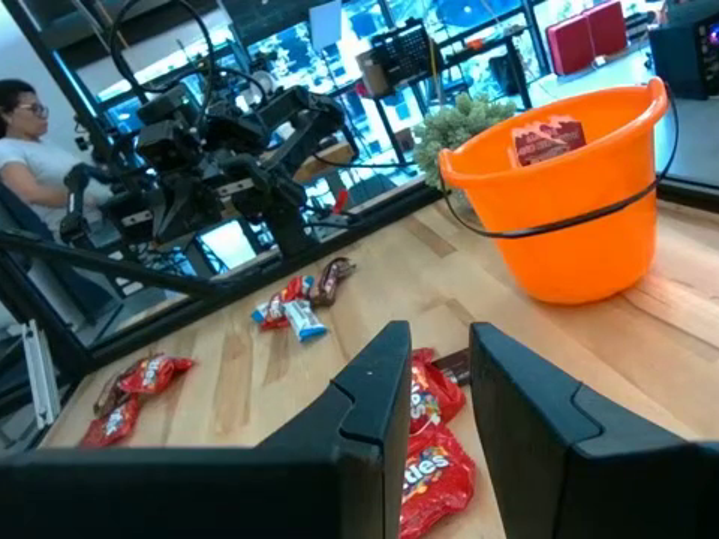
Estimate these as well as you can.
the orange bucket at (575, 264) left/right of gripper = right
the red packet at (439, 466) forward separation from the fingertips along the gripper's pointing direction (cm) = 13.8
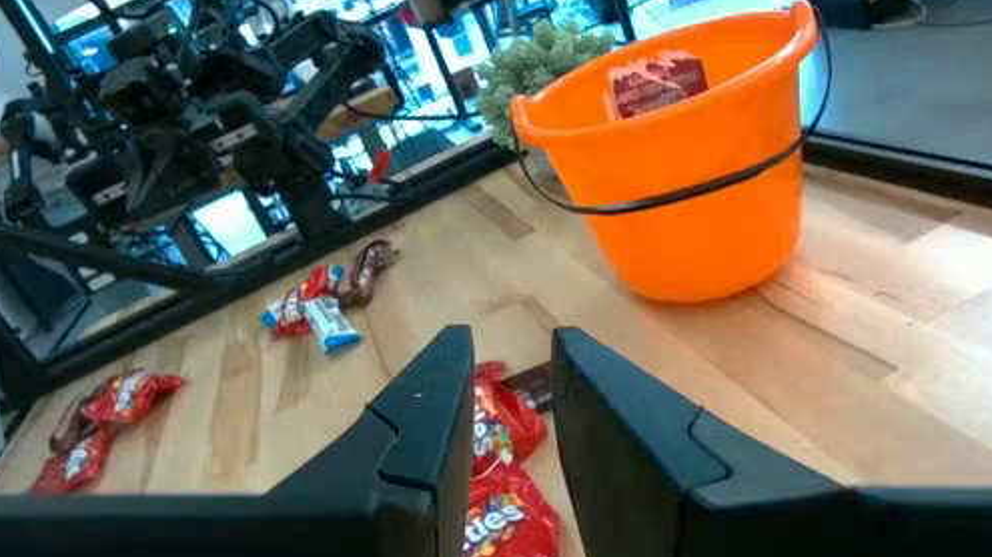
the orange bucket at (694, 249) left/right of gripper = right
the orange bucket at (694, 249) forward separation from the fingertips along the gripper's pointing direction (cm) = 23.7
